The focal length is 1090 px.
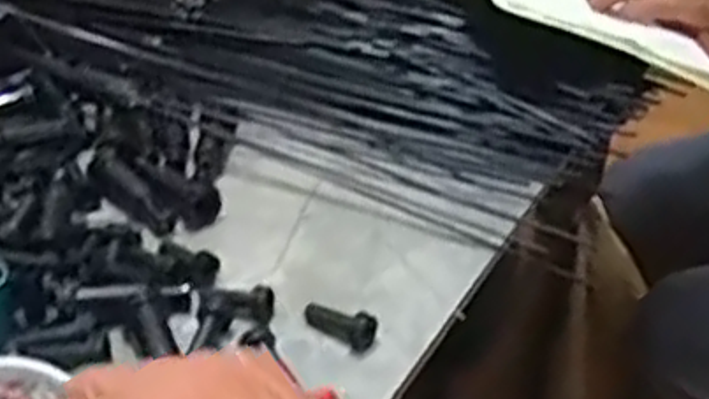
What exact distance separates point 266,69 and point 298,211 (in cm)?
14.6

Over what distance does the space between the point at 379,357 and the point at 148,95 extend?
273 mm

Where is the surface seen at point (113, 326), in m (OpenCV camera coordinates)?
(-0.119, 0.063, 0.546)

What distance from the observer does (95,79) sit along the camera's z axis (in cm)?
73.9

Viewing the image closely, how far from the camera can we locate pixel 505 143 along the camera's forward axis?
0.712 metres

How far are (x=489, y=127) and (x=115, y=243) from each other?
10.30 inches

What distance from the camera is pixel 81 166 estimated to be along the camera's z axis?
2.207 feet

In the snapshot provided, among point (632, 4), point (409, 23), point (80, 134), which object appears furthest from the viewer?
point (632, 4)

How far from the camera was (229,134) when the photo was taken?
0.706m

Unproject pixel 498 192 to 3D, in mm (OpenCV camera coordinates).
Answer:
(91, -4, 680)

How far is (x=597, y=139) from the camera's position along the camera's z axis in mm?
729

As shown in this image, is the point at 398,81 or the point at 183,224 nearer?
the point at 183,224

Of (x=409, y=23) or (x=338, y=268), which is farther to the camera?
(x=409, y=23)

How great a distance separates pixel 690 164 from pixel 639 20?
1.312ft

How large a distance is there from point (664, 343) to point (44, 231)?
69.0cm

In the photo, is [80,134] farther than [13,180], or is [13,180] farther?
[80,134]

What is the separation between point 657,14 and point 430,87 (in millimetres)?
228

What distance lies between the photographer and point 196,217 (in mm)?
639

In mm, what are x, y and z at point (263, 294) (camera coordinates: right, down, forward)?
(-47, 49, 567)

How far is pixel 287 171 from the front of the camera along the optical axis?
2.257 ft

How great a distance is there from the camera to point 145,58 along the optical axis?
0.755 metres

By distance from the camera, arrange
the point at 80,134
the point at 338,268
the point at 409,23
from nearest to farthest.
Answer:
1. the point at 338,268
2. the point at 80,134
3. the point at 409,23

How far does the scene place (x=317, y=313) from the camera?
56.9cm
